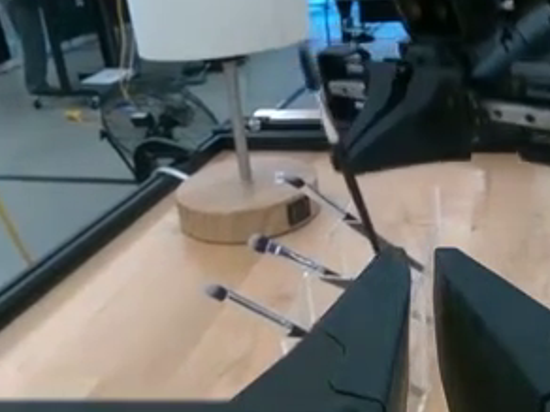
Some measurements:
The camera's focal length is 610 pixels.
In this image, which is closer: the surface at (194, 230) or the surface at (57, 206)?
The surface at (194, 230)

What's the z-distance of the surface at (533, 373) from the camera?
0.061m

How far off is the surface at (306, 362) from whoever took this picture?
0.067m

Looking at this photo, would you say the surface at (87, 200) is nearer to the camera than the surface at (488, 401)? Reply YES or NO.
NO

the depth at the surface at (353, 10)?
1.183m

Now find how far the surface at (87, 200) is from the surface at (533, 373).
3.079m

